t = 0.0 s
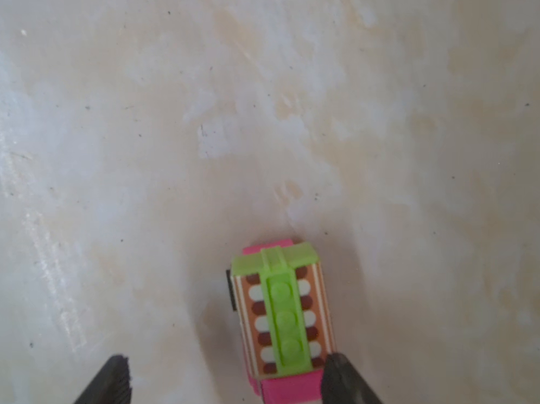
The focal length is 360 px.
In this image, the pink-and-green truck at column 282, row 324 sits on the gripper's right.
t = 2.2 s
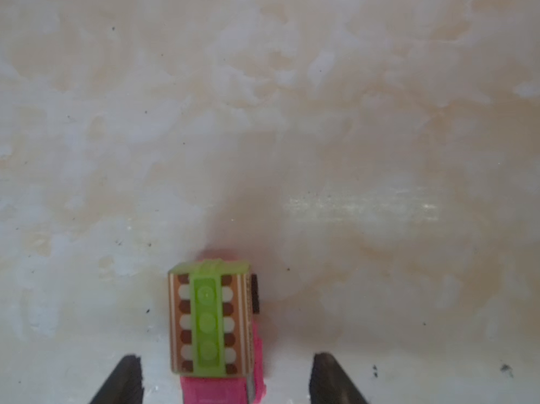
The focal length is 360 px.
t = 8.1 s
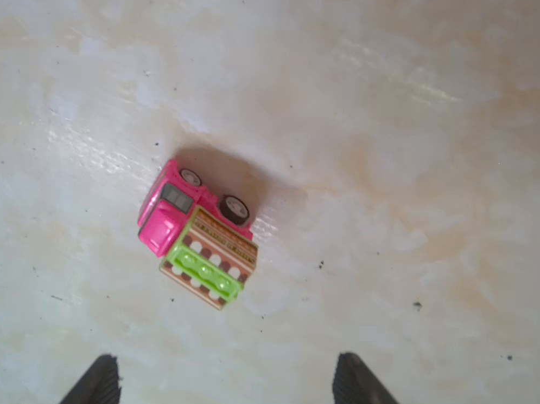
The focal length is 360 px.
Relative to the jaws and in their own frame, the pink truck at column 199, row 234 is 0.01 meters left, 0.01 meters up and 0.04 meters forward.
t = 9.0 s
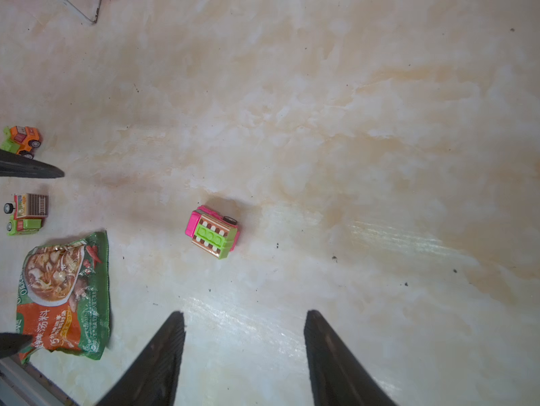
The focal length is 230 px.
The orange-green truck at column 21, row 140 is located 0.41 meters from the end effector's fingertips.
